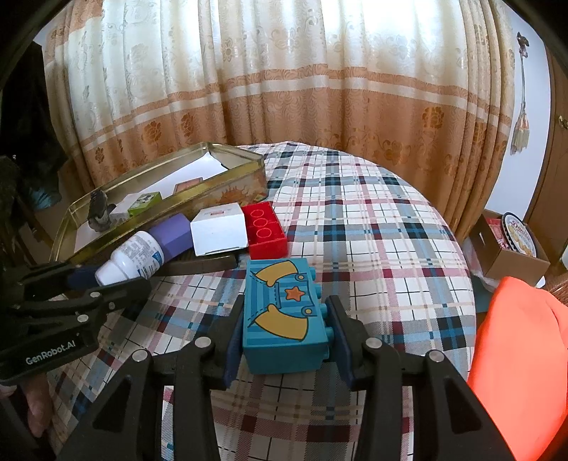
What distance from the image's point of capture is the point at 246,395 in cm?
9.8

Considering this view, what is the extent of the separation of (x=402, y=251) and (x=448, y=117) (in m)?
0.599

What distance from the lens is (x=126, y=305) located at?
4.40 inches

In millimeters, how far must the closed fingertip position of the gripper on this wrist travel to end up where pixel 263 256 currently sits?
51

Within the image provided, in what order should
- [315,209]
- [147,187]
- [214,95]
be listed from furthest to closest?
[214,95]
[147,187]
[315,209]

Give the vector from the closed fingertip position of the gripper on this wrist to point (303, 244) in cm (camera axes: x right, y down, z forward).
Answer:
(1.4, -3.6, 6.6)

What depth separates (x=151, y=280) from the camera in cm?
17.6

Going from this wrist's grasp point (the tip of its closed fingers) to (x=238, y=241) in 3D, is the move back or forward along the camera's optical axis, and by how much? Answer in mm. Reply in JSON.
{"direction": "forward", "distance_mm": 27}

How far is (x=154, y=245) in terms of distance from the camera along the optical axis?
0.151 metres

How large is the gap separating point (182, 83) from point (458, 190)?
93.8cm

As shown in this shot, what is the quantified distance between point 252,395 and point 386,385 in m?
0.078

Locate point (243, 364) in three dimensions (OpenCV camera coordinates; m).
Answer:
(-0.026, 0.072, 0.114)

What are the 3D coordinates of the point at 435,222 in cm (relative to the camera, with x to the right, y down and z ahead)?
(15.7, -2.3, 19.1)

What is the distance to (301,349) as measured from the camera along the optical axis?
0.089 m

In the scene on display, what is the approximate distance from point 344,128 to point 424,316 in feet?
1.845

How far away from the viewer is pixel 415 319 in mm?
119

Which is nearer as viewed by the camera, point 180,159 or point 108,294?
point 108,294

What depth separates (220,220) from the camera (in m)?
0.150

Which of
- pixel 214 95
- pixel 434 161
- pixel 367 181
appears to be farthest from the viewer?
pixel 434 161

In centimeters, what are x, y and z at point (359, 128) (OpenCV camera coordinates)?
(19.9, -31.6, 51.4)

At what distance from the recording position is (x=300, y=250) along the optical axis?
189 mm

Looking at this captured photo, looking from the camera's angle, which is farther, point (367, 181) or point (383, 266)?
point (367, 181)

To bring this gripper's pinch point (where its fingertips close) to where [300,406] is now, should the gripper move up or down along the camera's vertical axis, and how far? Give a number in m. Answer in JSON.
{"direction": "down", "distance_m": 0.049}

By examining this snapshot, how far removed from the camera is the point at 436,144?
525mm

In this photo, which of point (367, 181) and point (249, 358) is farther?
point (367, 181)

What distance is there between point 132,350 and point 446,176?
30.68 inches

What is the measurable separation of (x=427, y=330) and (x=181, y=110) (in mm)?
762
